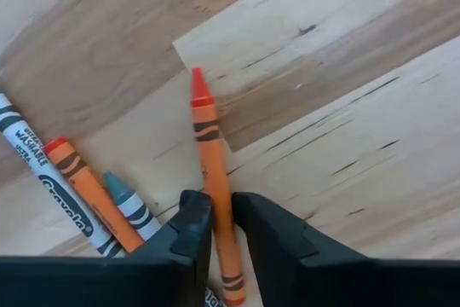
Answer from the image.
> Gripper-frame vertical error to the orange-red crayon at (204, 110)? [cm]
up by 4.0 cm
> sideways offset the orange-red crayon at (204, 110) vs gripper
[cm]
left by 1.1 cm
